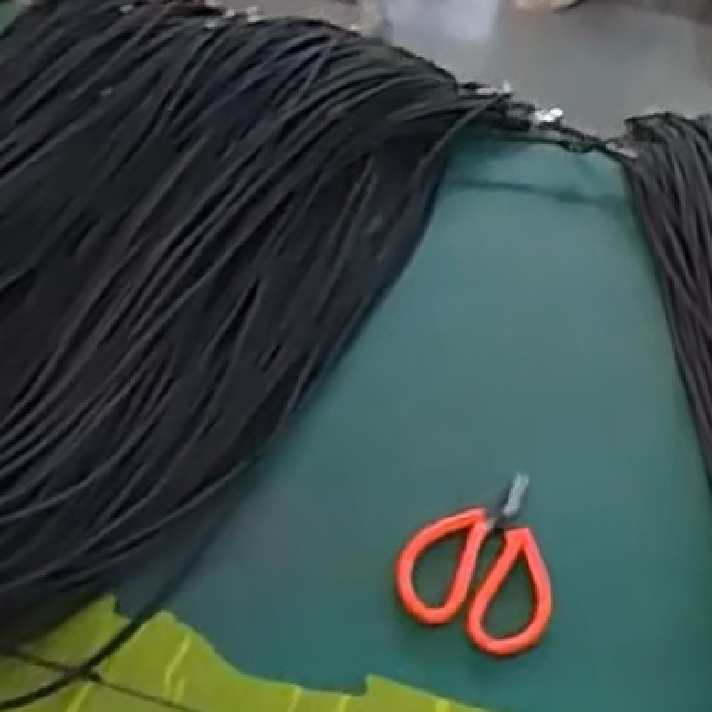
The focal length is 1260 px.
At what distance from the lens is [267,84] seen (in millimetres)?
891

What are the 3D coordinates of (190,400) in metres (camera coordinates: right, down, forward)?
(-0.091, 0.024, 0.690)

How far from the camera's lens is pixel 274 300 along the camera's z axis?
0.758m

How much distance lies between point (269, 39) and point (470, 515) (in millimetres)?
436

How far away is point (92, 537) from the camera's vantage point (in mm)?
601

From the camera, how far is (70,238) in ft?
2.499

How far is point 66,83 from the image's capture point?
852 millimetres

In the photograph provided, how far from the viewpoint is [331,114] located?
87.8 centimetres

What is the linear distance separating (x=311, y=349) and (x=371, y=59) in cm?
29.4

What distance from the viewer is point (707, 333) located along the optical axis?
31.73 inches

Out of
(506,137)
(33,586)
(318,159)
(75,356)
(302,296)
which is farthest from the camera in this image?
(506,137)

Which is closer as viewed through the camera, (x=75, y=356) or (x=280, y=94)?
(x=75, y=356)

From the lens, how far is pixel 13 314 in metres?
0.699

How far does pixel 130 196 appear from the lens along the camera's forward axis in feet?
2.603

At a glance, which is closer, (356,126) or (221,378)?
(221,378)

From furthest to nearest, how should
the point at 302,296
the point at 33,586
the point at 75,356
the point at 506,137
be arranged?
the point at 506,137, the point at 302,296, the point at 75,356, the point at 33,586

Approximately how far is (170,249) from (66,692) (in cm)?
29.8

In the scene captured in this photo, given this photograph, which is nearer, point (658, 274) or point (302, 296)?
point (302, 296)

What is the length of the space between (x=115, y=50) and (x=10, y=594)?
46.7 centimetres

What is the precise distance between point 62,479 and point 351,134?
370 mm

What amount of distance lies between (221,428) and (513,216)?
29.8 cm

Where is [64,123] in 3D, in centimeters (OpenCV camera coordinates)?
(-19.5, -15.6, 82.8)

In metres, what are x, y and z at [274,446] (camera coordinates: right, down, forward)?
(-0.045, 0.050, 0.696)
